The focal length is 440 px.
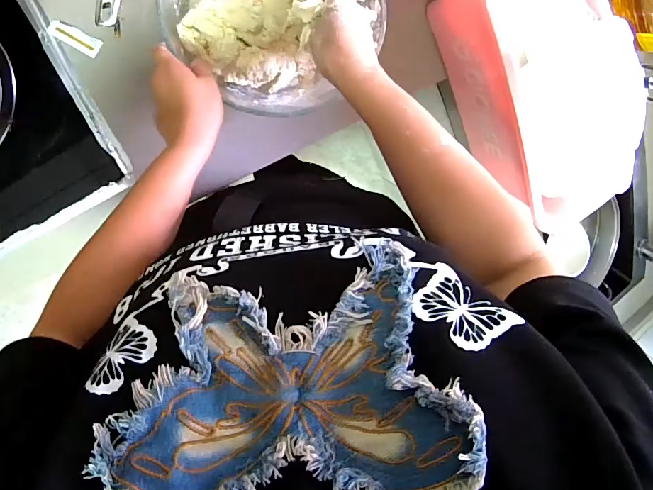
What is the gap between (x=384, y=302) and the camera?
225mm

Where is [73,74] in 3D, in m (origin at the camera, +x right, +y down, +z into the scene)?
(-0.338, -0.240, 0.494)

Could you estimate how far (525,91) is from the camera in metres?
0.477

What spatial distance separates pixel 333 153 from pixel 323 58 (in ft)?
3.705

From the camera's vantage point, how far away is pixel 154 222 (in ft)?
1.162

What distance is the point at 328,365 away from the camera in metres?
0.203

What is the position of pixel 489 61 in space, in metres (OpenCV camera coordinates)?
(0.218, -0.218, 0.488)

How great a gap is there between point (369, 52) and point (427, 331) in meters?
0.288

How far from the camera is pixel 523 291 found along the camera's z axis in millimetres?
287

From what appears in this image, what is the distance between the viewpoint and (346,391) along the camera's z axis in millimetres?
194

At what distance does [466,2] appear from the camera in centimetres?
46.6

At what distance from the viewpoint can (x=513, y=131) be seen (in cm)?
51.2

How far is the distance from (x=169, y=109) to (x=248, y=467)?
35.3 cm

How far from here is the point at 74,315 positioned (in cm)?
30.5

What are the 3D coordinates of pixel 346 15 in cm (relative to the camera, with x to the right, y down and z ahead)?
(3.1, -21.5, 37.8)
